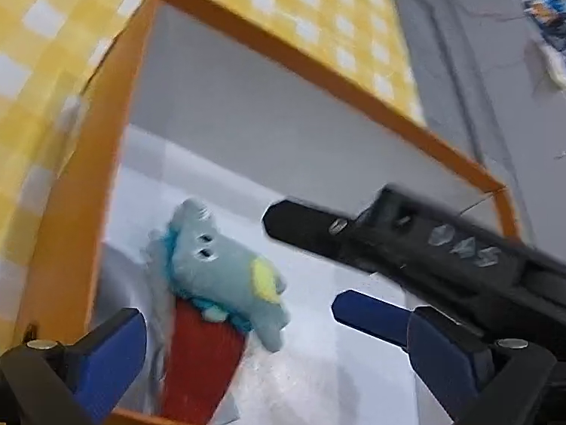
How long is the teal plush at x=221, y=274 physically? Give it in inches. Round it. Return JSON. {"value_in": 3}
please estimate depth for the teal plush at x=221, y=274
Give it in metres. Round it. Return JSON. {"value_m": 0.29}
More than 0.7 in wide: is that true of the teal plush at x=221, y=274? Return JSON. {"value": true}
